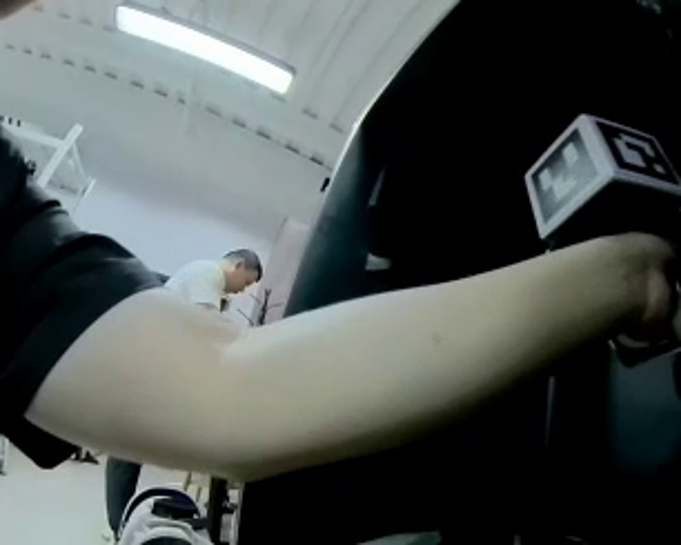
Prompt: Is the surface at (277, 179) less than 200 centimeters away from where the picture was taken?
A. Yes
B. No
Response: B.

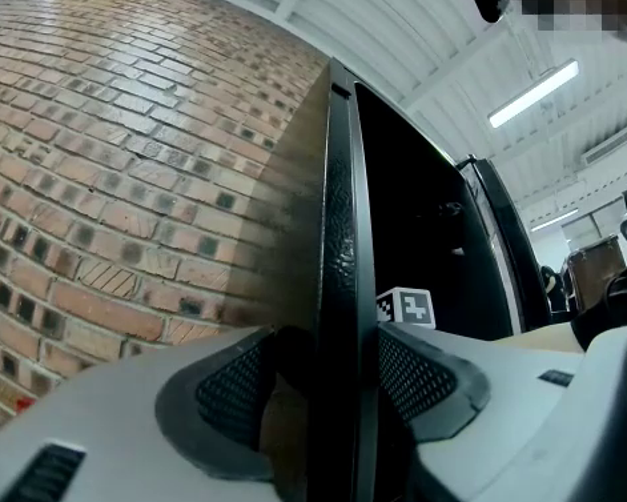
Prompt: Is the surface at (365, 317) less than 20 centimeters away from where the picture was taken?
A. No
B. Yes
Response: B.

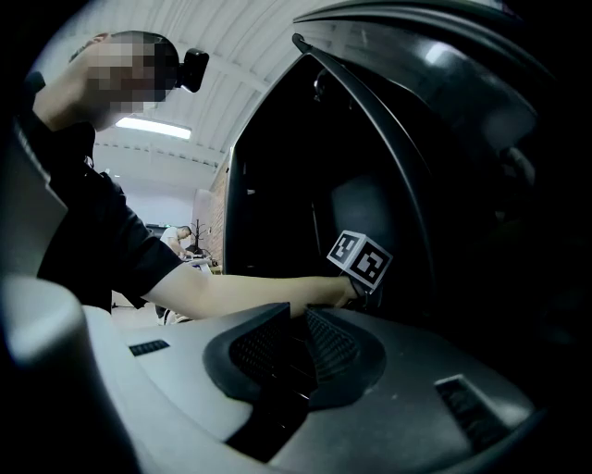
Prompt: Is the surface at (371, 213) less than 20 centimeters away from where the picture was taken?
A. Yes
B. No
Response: B.

